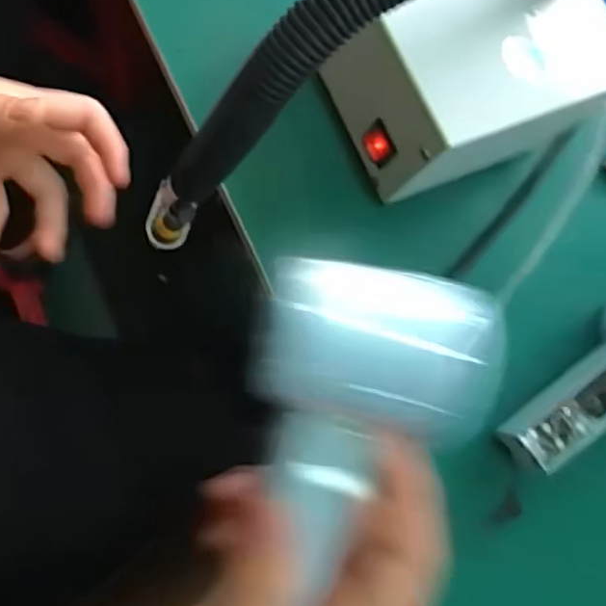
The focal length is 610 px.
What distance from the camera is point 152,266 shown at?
1.149 metres

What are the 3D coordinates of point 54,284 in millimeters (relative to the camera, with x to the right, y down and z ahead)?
(-482, -35, 1117)

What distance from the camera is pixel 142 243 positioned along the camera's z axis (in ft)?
3.737

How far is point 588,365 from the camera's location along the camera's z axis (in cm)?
43.3

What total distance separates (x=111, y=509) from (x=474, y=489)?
0.966 ft

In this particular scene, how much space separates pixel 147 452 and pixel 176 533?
7.5cm

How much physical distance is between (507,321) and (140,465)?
334 millimetres

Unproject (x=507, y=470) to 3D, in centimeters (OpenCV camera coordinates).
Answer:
(12.2, 10.2, 44.0)

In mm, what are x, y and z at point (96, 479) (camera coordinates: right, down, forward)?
(-188, 156, 546)

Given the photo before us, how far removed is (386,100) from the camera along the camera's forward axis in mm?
384

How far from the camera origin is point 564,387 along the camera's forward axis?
1.395ft

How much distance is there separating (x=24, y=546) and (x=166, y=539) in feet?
0.385

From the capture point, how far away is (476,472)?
44.4 cm

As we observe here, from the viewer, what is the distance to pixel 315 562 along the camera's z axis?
26.9 cm

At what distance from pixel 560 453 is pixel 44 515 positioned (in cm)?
39.3

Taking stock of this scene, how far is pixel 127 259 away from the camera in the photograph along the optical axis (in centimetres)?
114.2

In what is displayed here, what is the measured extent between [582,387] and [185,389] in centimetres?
33.7

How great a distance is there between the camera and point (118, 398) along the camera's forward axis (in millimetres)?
584
